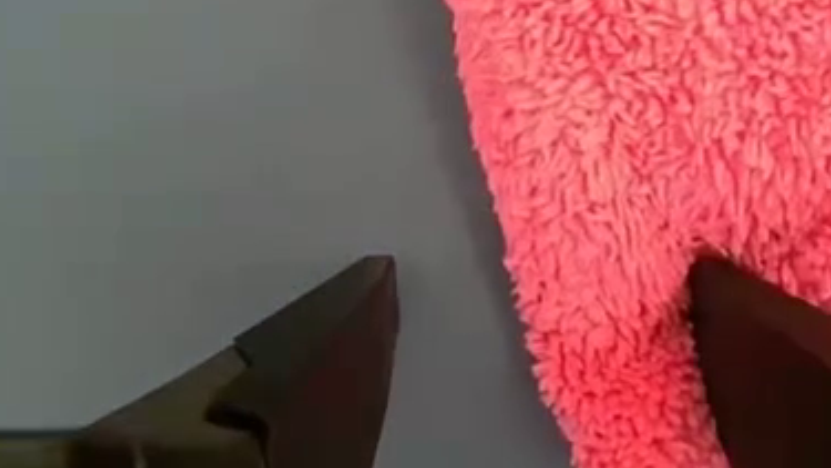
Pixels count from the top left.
Operator: Sideways and up-down adjustment to point the claw at the towel near 785,85?
Robot: Relative to where the gripper currently aims, the towel near 785,85 lies 1.4 inches right and 1.2 inches up.
